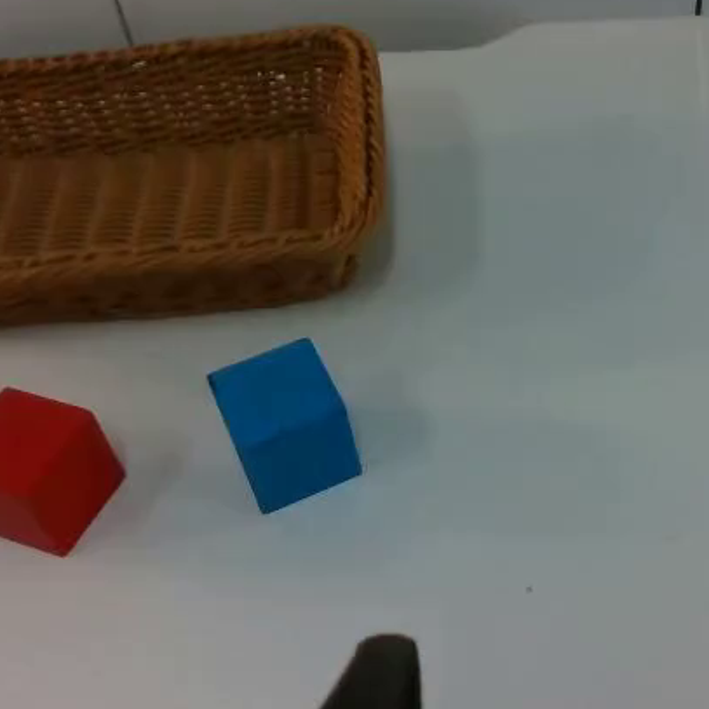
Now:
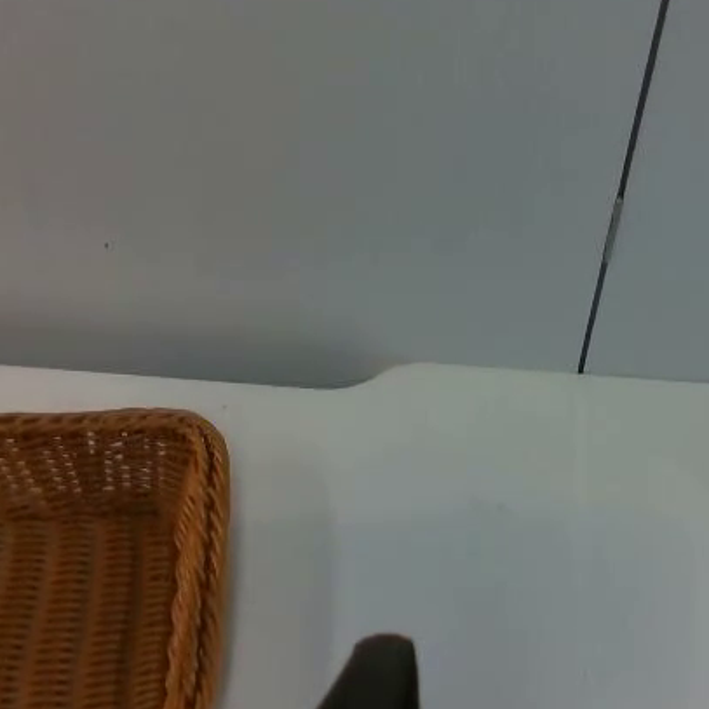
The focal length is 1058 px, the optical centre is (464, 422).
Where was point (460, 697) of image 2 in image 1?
[604, 243]
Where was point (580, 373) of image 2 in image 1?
[698, 15]
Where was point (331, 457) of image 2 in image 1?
[468, 96]
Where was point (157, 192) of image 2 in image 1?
out of view
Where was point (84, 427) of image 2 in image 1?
[250, 42]
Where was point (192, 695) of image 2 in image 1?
[365, 199]
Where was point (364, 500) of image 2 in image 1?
[502, 122]
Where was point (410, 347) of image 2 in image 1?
[533, 8]
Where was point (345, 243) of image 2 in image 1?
out of view
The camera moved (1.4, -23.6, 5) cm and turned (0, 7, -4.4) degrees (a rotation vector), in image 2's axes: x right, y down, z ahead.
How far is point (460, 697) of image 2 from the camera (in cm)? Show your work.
In image 1: (604, 243)
Lens distortion: small
Corrected for the turn = (604, 243) rotated by (0, -7, 4.4) degrees = (487, 251)
Shift in y = 251 - 697 = -446 px
Pixels from centre = 251 - 422 = -171 px
Depth = (focal length * move down - pixels from centre * move ahead) / shift = (1058 * (-23.6) - (-171) * 5) / (-446) = (-24968.8 - (-855)) / (-446) = -24113.8 / (-446) = 54.1 cm
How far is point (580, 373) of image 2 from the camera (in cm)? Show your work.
In image 1: (698, 15)
Lens distortion: small
Corrected for the turn = (698, 15) rotated by (0, -7, 4.4) degrees = (595, 37)
Shift in y = 37 - 373 = -336 px
Pixels from centre = 37 - 422 = -385 px
Depth = (focal length * move down - pixels from centre * move ahead) / shift = (1058 * (-23.6) - (-385) * 5) / (-336) = (-24968.8 - (-1925)) / (-336) = -23043.8 / (-336) = 68.6 cm
